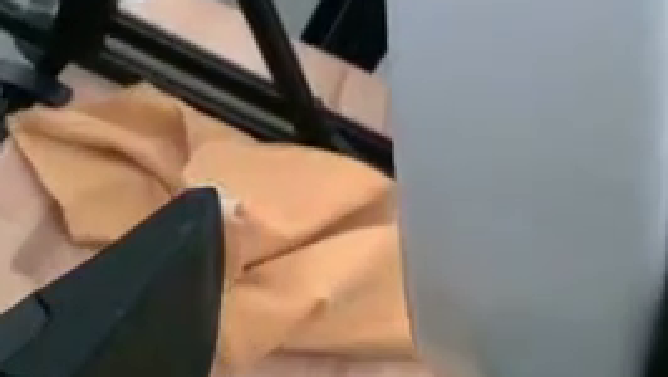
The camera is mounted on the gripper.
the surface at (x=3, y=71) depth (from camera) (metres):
0.63
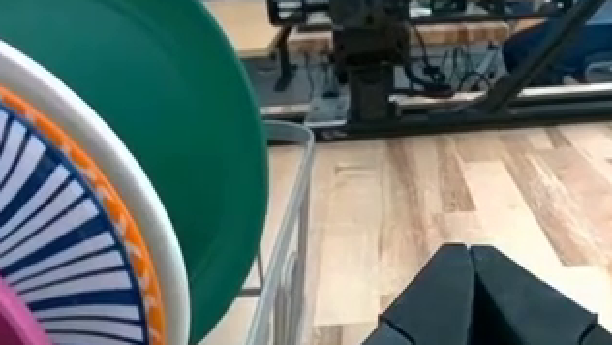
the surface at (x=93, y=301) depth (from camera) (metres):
0.30
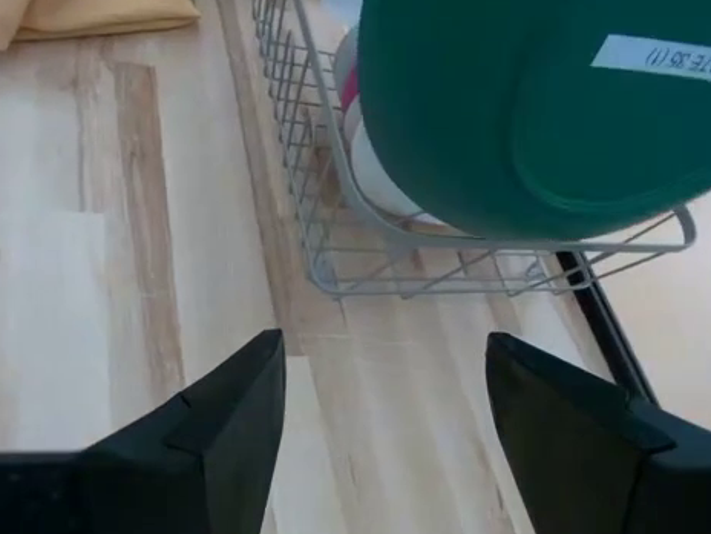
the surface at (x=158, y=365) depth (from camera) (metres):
0.32
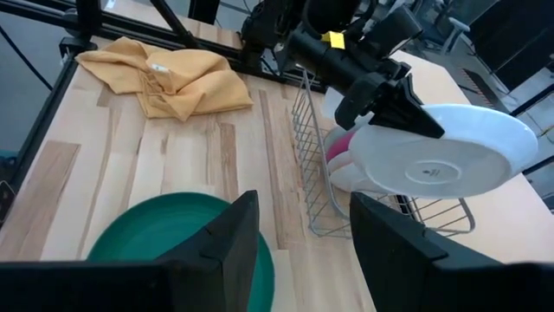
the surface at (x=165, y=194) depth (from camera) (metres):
0.48
